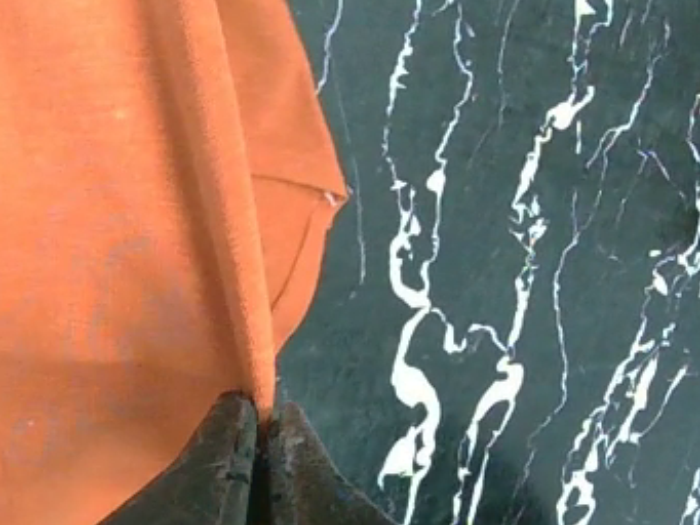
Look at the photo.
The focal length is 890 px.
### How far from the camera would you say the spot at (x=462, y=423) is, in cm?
32.5 cm

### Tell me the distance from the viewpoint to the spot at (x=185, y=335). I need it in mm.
170 mm

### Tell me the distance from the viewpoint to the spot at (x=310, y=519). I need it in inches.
3.6 in

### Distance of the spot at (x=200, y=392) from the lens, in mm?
172 mm

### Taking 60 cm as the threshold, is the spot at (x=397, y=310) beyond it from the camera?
No

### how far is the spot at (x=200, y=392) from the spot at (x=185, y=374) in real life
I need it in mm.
5 mm

